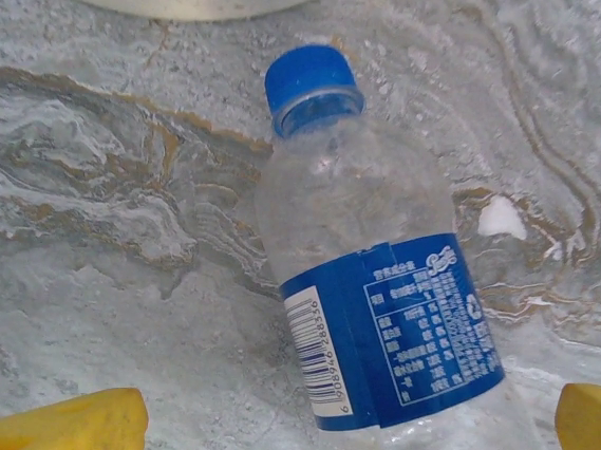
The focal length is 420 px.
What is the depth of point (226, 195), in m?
0.154
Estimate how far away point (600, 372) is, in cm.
17.2
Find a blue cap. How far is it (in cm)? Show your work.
Position in the image: (308, 69)
Opposite edges: (265, 87), (348, 64)
Span in the image = √((348 − 265)² + (87 − 64)²) = 86 px
Actual span ≈ 2.8 cm
Distance = focal length × actual span ÷ span in the image = 420 × 2.8 ÷ 86 = 13.7 cm
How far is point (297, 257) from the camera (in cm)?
11.4
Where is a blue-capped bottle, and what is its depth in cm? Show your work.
Position in the image: (334, 226)
Opposite edges: (287, 310), (465, 265)
Span in the image = √((465 − 287)² + (310 − 265)²) = 184 px
Actual span ≈ 4.9 cm
Distance = focal length × actual span ÷ span in the image = 420 × 4.9 ÷ 184 = 11.2 cm
